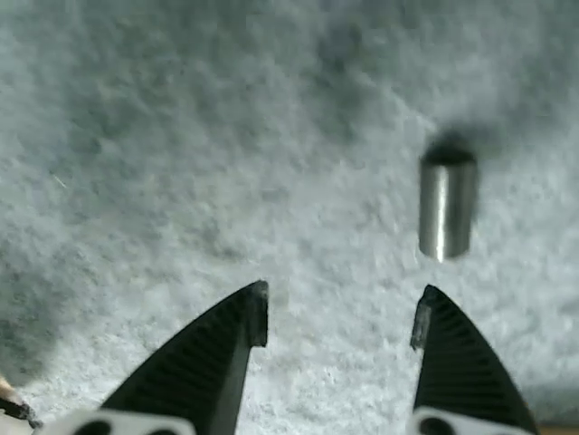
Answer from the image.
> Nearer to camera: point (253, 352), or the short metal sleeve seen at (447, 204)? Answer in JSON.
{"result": "short metal sleeve seen at (447, 204)"}
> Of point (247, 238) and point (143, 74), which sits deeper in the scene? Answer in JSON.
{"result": "point (247, 238)"}
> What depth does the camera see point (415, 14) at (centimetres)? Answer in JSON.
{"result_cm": 12.1}
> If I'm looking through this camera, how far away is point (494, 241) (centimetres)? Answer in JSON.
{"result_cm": 15.4}
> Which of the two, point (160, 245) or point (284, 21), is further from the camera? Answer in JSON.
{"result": "point (160, 245)"}
